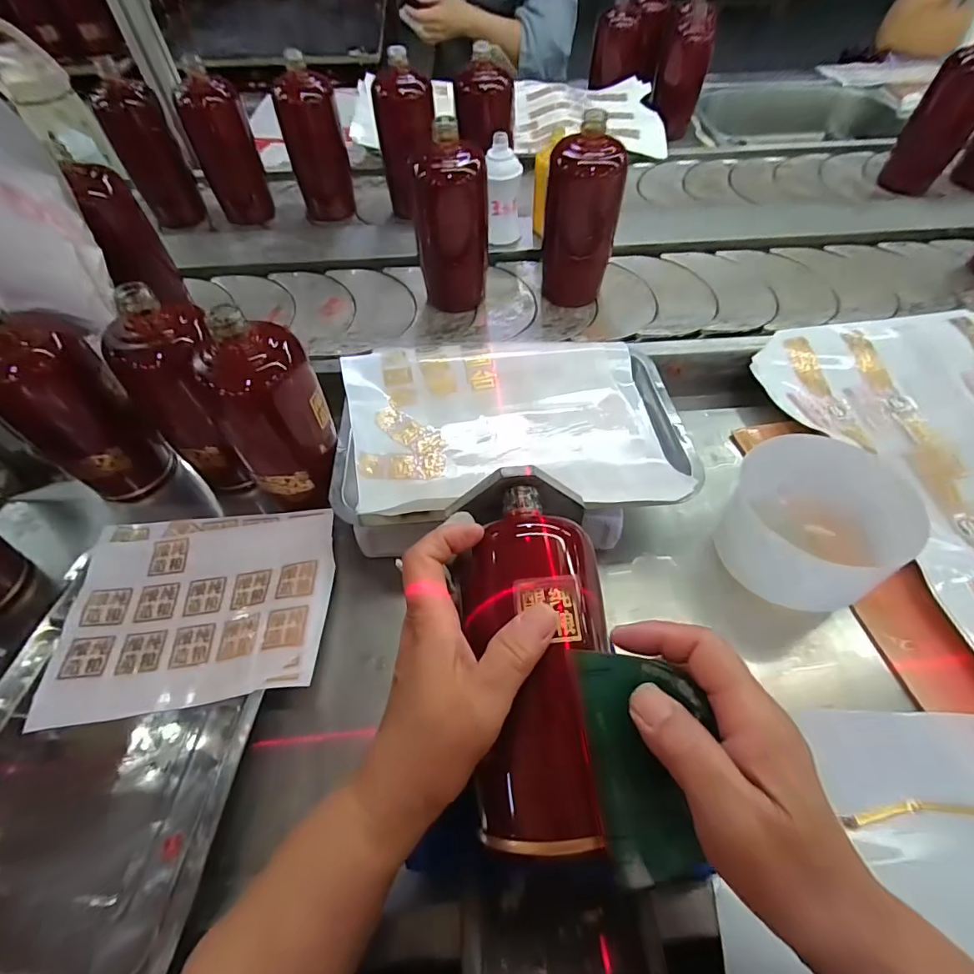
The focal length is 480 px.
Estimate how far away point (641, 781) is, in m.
0.209
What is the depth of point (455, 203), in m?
0.510
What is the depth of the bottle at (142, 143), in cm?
67.3
